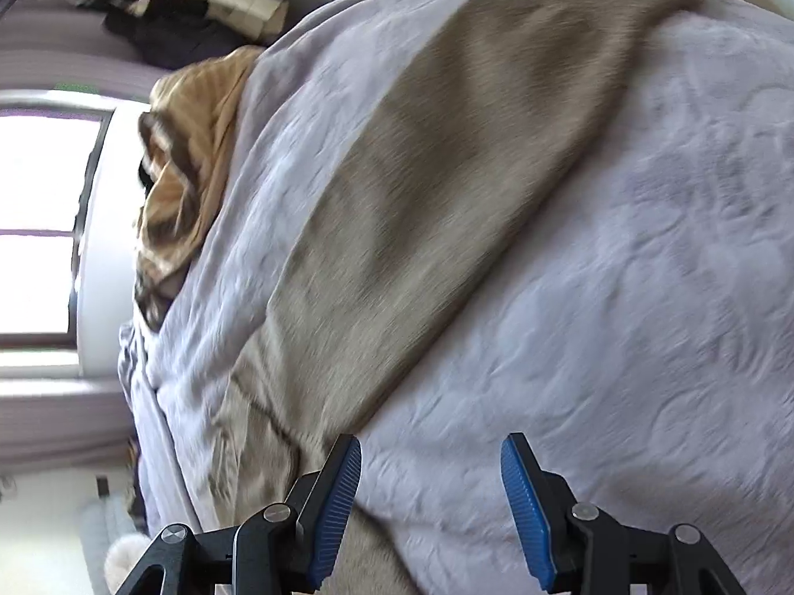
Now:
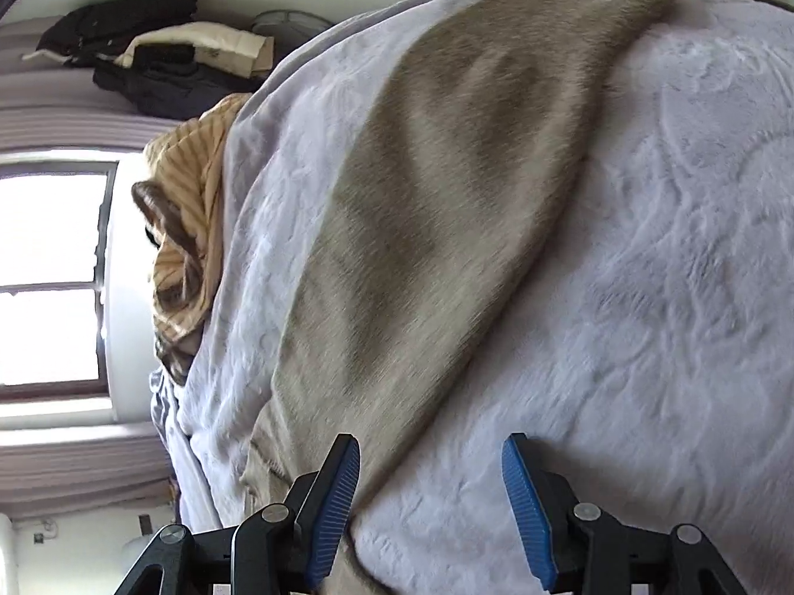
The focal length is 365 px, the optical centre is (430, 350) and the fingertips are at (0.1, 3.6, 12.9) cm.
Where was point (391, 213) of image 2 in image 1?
[440, 120]
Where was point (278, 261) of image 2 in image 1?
[300, 175]
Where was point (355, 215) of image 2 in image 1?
[402, 122]
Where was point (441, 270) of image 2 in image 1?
[484, 170]
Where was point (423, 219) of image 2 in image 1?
[472, 127]
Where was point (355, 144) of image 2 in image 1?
[411, 64]
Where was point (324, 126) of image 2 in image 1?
[375, 52]
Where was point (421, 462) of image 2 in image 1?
[445, 355]
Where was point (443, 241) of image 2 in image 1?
[489, 147]
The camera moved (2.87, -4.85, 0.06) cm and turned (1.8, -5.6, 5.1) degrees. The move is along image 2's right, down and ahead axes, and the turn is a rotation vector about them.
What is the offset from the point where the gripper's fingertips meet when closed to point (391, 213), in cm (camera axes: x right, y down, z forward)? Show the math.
In image 1: (440, 120)
Lens distortion: too large to triangulate
Depth by eye ≈ 16.0 cm
Right of the camera ≈ -1.8 cm
Down from the camera ≈ -6.4 cm
From the fingertips = (right, down, depth) - fingertips = (-1.8, -6.4, 16.0) - (0.1, 3.6, 12.9) = (-1.9, -10.0, 3.1) cm
Would the fingertips close on that exact spot? no
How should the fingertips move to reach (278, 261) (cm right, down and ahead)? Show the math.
In image 1: (300, 175)
Lens distortion: too large to triangulate
Depth by eye ≈ 24.9 cm
Right of the camera ≈ -11.3 cm
Down from the camera ≈ -6.6 cm
From the fingertips = (right, down, depth) - fingertips = (-11.3, -6.6, 24.9) - (0.1, 3.6, 12.9) = (-11.4, -10.2, 12.0) cm
Would the fingertips close on that exact spot? no
